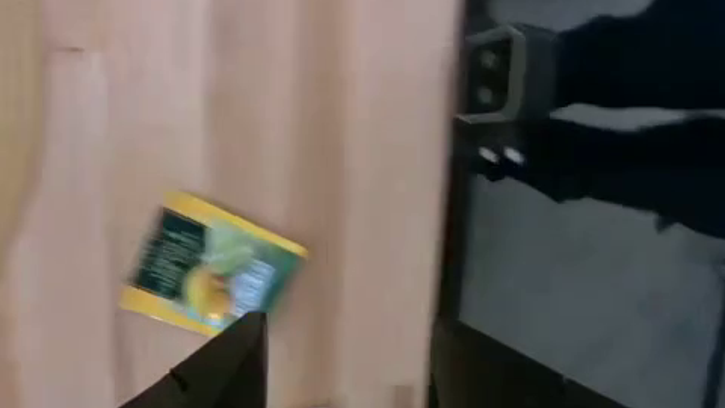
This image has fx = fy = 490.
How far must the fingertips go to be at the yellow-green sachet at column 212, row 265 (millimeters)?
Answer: Roughly 162 mm.
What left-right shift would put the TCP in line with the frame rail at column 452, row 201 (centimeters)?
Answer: Right 7.4 cm.
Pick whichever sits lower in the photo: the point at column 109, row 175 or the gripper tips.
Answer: The gripper tips.
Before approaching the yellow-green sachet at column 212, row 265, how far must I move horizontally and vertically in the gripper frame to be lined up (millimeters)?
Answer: Left 63 mm, then down 40 mm.
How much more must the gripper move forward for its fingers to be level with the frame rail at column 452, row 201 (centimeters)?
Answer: Roughly 19.4 cm.
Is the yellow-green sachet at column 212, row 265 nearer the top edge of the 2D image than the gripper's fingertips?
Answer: Yes.
